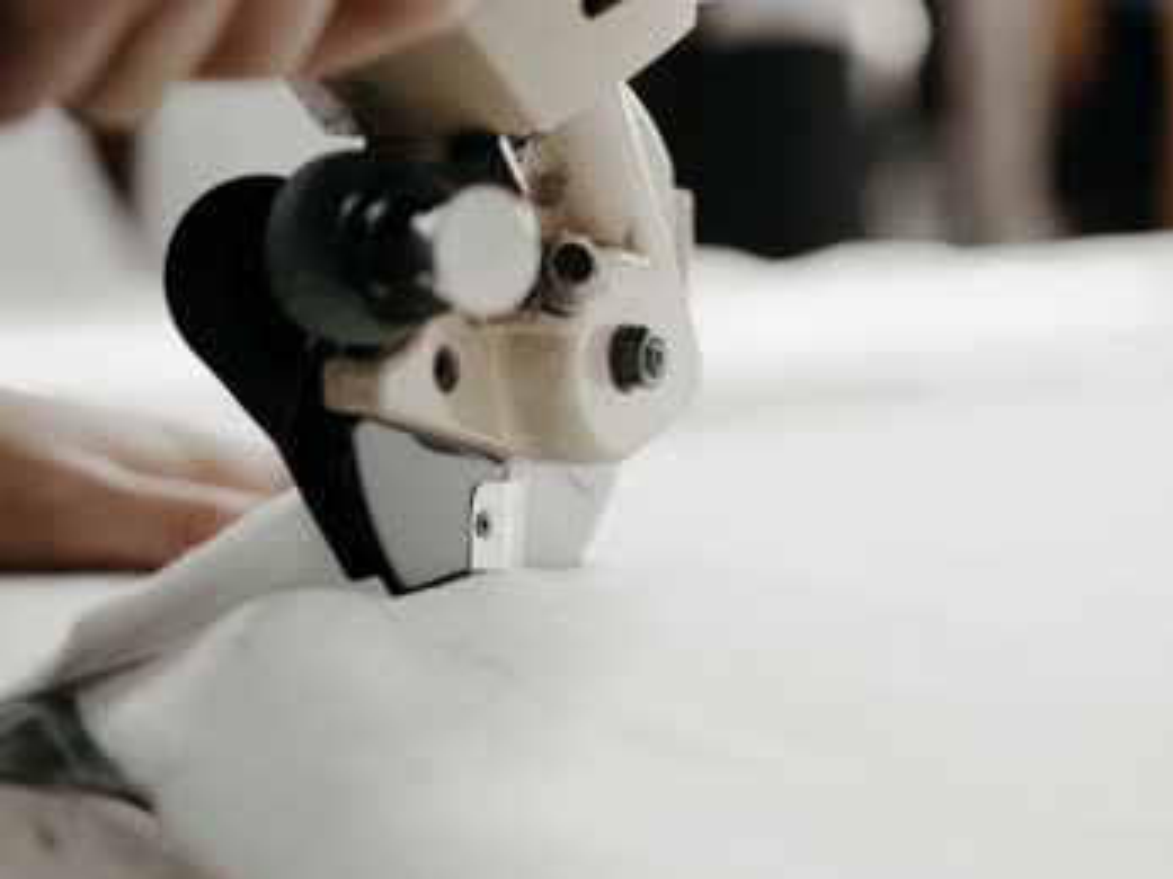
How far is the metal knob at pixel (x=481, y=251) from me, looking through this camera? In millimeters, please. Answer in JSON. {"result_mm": 433}
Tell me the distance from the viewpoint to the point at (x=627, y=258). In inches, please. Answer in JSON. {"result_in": 18.7}
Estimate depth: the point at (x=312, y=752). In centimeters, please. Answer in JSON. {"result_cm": 44.2}
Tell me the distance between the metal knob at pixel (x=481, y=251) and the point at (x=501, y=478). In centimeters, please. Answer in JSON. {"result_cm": 5.2}
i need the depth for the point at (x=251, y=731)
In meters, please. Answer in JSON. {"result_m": 0.446}
